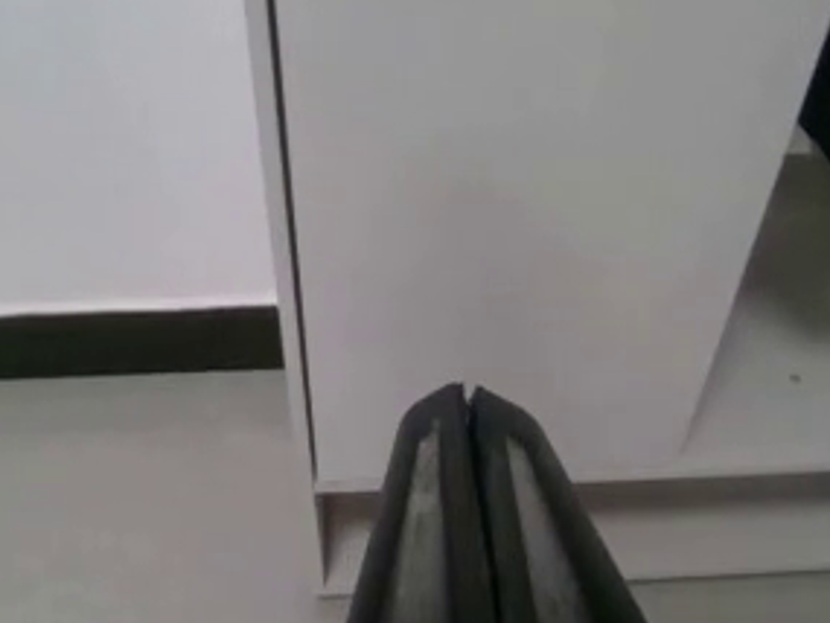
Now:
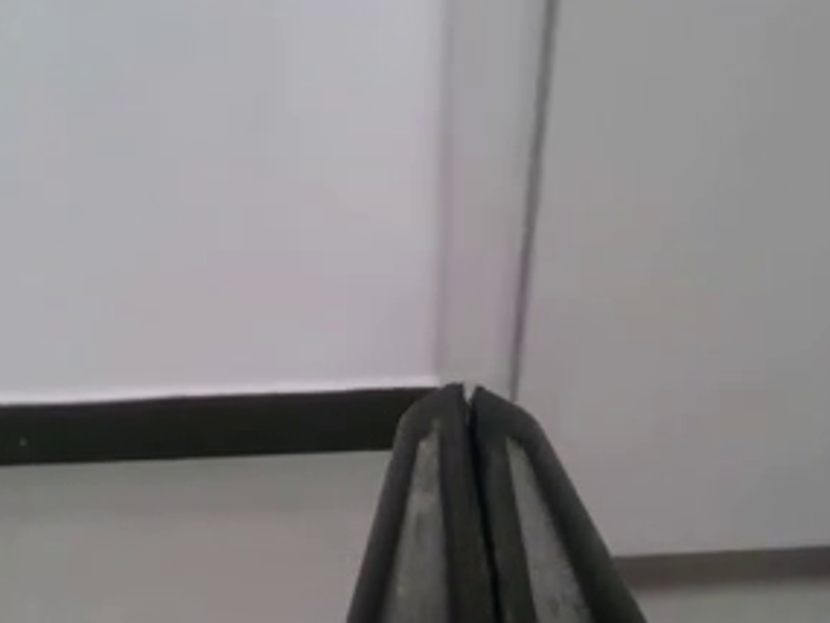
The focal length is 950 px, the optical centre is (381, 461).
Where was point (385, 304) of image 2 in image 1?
[232, 218]
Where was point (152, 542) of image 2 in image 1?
out of view
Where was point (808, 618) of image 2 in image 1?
[660, 548]
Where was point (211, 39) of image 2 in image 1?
out of view
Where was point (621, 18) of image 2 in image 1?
out of view
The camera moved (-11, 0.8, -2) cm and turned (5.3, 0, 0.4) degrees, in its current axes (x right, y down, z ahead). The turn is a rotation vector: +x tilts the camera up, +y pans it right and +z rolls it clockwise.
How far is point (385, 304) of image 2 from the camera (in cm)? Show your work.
Match in image 1: (232, 218)
Lens distortion: small
Without the rotation = (232, 218) rotated by (-5.3, 0, -0.4) degrees = (233, 311)
Disparity in x = 233 − 385 = -152 px
Pixels from centre = 233 − 381 = -148 px
Depth = (focal length × move right − pixels from centre × move ahead) ÷ disparity = (950 × (-11) − (-148) × (-2)) ÷ (-152) = (-10450 − 296) ÷ (-152) = -10746 ÷ (-152) = 70.7 cm
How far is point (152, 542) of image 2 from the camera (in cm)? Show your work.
Match in image 1: out of view, so can't triangulate
Depth by eye ≈ 71.5 cm
